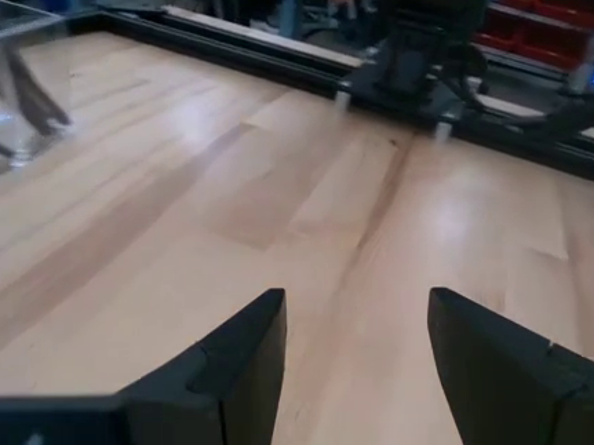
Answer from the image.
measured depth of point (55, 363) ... 18.0 cm
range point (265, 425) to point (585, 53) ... 405.7 cm
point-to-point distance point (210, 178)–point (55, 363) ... 16.0 cm
